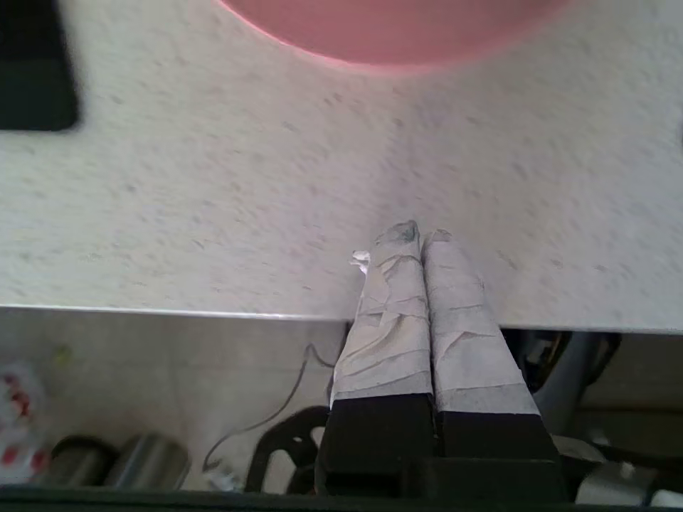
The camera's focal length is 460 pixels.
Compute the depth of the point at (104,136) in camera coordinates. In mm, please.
240mm.
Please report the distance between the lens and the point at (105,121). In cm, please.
23.7cm.
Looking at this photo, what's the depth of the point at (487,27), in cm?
19.2cm.
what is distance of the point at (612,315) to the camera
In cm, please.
27.1cm.
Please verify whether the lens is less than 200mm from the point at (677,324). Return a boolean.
False
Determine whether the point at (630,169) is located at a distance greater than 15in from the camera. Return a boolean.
False
